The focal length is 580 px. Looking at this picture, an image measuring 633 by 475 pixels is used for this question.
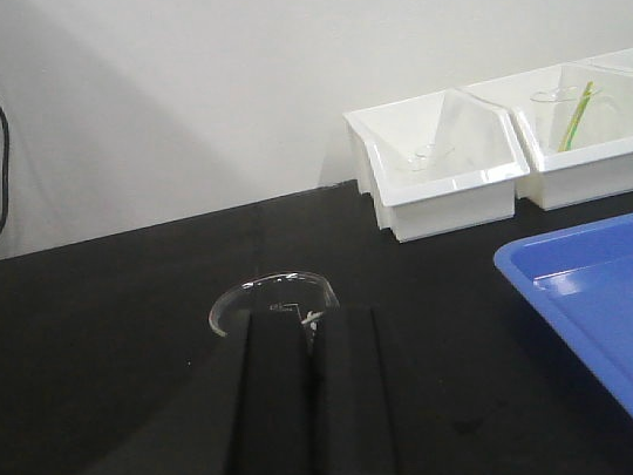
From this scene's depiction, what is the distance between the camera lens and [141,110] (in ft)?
2.658

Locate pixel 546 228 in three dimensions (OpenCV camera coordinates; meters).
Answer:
(0.233, -0.010, 0.591)

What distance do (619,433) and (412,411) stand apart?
12.26 inches

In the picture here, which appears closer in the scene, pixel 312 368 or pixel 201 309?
pixel 312 368

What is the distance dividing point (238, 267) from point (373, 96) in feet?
1.124

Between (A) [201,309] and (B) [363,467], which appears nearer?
(B) [363,467]

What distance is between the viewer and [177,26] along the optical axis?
0.774 metres

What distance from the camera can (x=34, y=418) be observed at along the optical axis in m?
0.472

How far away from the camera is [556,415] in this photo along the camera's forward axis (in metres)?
0.361

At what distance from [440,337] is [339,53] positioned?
490 mm

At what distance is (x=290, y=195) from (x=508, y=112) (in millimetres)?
357

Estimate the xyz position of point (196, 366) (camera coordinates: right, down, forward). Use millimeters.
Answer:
(-100, 107, 489)

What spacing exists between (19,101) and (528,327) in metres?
0.714

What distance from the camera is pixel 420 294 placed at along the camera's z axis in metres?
0.522

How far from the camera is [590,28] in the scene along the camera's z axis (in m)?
0.825

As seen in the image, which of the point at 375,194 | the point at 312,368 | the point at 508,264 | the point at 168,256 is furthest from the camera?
the point at 168,256

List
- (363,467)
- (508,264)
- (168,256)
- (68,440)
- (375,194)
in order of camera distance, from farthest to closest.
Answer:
(168,256), (375,194), (508,264), (68,440), (363,467)

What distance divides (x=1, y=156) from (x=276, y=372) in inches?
33.66

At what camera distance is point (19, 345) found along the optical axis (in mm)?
593

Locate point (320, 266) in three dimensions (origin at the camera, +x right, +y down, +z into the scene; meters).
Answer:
(0.004, 0.031, 0.616)

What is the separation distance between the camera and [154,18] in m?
0.768

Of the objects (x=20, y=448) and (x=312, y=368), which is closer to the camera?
(x=312, y=368)

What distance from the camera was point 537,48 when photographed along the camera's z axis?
2.719ft
